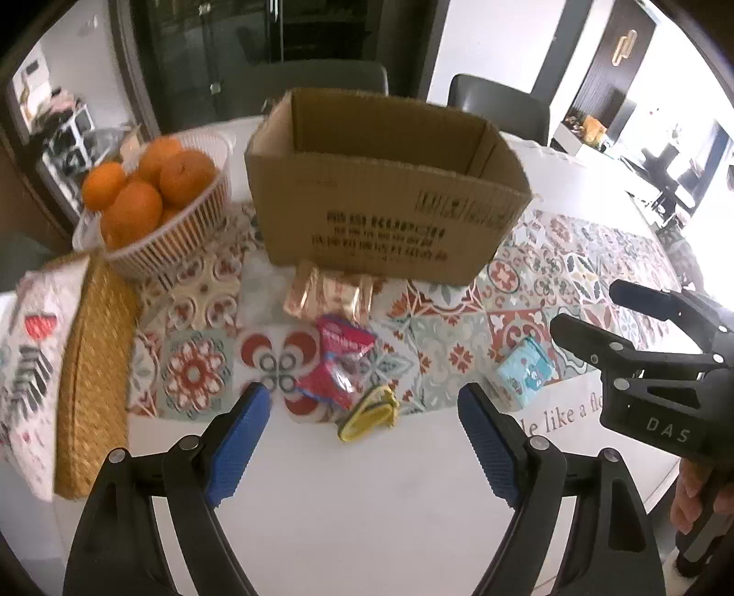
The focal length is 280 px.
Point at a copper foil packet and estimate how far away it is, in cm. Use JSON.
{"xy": [317, 292], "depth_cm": 26.3}
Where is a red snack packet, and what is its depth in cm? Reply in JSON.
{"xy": [345, 342], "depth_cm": 25.4}
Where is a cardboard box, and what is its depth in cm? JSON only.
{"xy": [365, 183], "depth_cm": 19.3}
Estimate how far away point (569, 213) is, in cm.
42.8
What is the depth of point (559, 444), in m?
0.243
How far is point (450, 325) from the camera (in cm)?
29.6
